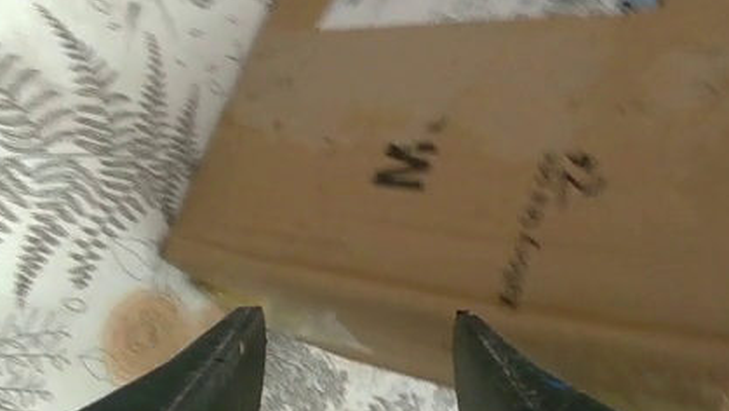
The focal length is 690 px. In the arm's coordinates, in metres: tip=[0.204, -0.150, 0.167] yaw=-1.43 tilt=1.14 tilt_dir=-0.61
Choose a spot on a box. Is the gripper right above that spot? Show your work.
Box: pixel (541, 114)
Where the gripper would land: (9, 259)
Offset right in the picture ≈ 0.075 m
Offset up in the picture ≈ 0.048 m
Picture right, in the arm's axes = (cos(yaw), sin(yaw)) = (cos(-1.43), sin(-1.43)) = (0.140, -0.990)
Picture up, in the arm's axes = (-sin(yaw), cos(yaw)) = (0.990, 0.140)
Move = offset right × picture right + offset up × picture up = 0.075 × (0.140, -0.990) + 0.048 × (0.990, 0.140) = (0.058, -0.068) m
New position = tip + move = (0.204, -0.150) + (0.058, -0.068) = (0.262, -0.218) m
Distance to move = √(0.058² + (-0.068)²) = 0.089 m
Lined up (within 0.02 m)? 0.089 ≥ 0.02, so no
